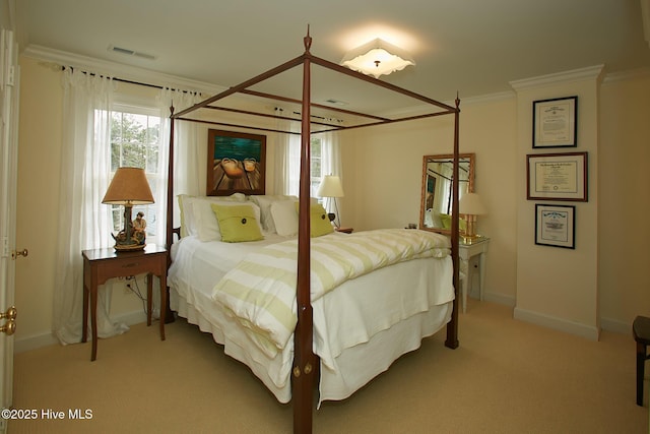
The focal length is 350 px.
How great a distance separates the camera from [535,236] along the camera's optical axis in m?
3.43

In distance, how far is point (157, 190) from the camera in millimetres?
3314

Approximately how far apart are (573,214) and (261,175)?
312 centimetres

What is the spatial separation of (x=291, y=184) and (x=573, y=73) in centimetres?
299

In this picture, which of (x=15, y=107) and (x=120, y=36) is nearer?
(x=15, y=107)

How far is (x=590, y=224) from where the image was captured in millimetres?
3119

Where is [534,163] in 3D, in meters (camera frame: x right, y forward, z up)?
(2.02, 3.39, 0.52)

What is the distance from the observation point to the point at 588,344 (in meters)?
3.00

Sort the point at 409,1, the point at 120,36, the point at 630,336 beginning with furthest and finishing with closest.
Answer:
the point at 630,336 > the point at 120,36 > the point at 409,1

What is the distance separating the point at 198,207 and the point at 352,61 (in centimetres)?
179

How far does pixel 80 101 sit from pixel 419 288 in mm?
3036

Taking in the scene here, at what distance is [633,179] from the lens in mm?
3127

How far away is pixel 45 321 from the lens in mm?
2822

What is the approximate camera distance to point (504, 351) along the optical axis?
283cm

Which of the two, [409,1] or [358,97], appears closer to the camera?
[409,1]

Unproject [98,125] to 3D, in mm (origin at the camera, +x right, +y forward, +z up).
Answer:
(-1898, 2939, 764)

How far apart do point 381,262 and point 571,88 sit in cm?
258

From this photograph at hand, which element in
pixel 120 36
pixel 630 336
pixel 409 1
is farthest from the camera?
pixel 630 336

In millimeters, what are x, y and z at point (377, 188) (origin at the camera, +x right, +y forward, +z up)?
(757, 5090, 412)

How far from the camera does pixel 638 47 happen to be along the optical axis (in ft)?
8.41

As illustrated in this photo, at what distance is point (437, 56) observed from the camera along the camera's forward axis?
9.12 ft

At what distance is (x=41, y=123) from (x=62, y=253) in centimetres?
103

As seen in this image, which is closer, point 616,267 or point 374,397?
point 374,397
